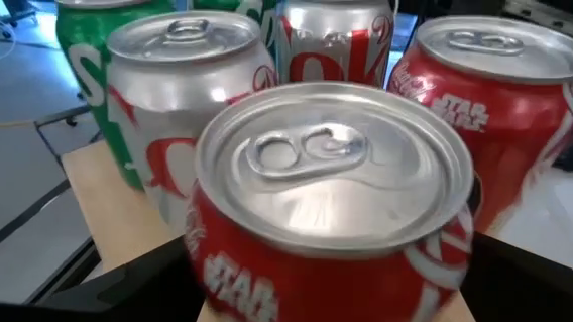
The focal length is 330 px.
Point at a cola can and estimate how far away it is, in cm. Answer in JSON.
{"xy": [191, 64], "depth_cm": 10.1}
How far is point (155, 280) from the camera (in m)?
0.073
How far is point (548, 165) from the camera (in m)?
0.107
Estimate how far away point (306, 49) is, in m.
0.163
